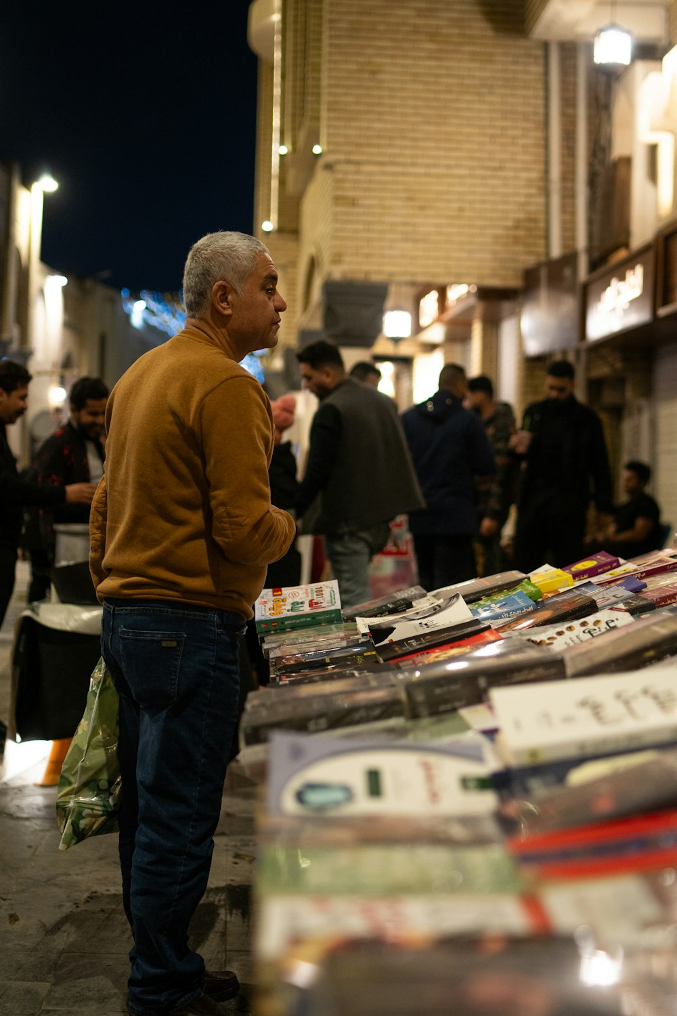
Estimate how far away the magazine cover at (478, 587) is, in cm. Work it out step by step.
Opposite edges: (435, 598), (524, 574)
Physical span ≈ 25.1 cm
Span in pixels = √((524 - 435)² + (598 - 574)²) = 92 px
Focal length ≈ 980 px
Depth = focal length × physical span / span in pixels = 980 × 25.1 / 92 = 267.4 cm
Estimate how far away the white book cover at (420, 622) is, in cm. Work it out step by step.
Opposite edges: (371, 639), (467, 606)
Physical span ≈ 23.2 cm
Span in pixels = √((467 - 371)² + (639 - 606)²) = 102 px
Depth = focal length × physical span / span in pixels = 980 × 23.2 / 102 = 222.9 cm
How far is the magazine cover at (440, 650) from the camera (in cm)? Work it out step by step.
Opposite edges: (398, 665), (500, 633)
Physical span ≈ 22.0 cm
Span in pixels = √((500 - 398)² + (665 - 633)²) = 107 px
Depth = focal length × physical span / span in pixels = 980 × 22.0 / 107 = 201.5 cm
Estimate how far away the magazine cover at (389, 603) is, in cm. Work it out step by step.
Opposite edges: (343, 619), (426, 592)
Physical span ≈ 23.5 cm
Span in pixels = √((426 - 343)² + (619 - 592)²) = 87 px
Depth = focal length × physical span / span in pixels = 980 × 23.5 / 87 = 264.7 cm
